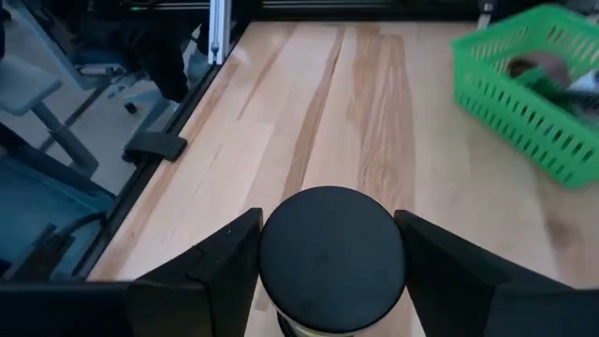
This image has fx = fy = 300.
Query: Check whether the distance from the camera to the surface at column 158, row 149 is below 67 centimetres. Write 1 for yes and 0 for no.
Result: 1
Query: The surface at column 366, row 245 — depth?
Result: 9.5 centimetres.
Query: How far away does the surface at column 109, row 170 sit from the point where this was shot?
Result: 146.4 centimetres.
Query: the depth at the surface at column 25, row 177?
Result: 59.3 centimetres.
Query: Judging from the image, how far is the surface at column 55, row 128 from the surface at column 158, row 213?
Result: 64.0 centimetres.
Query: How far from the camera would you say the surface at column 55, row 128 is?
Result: 69.9 centimetres.
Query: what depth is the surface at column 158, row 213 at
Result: 25.8 centimetres.
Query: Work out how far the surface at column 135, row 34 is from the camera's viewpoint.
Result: 99.1 centimetres.
